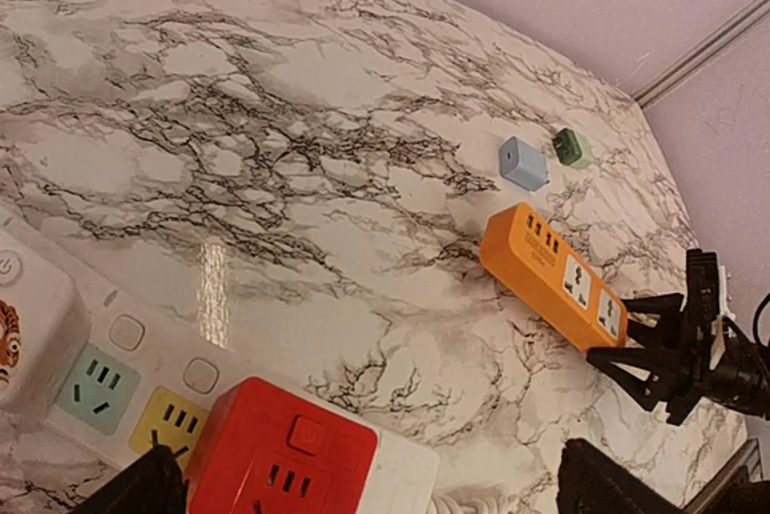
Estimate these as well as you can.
Which way should a virtual pan shift the view, right or left, so that the orange power strip drifts toward the centre? Answer in JSON.

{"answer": "right"}

To find the orange power strip in the image after spotting the red socket block located at (279, 465), should I look right or left? Answer in JSON.

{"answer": "right"}

If pixel rows were numbered from the bottom of the photo upward, which of the orange power strip or the red socket block located at (279, 465) would sit on a lower-numbered row? Answer in JSON.

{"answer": "the red socket block"}

Compared with the red socket block located at (279, 465), does the orange power strip need the focus ring turned more toward minimum focus? Answer in JSON.

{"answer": "no"}

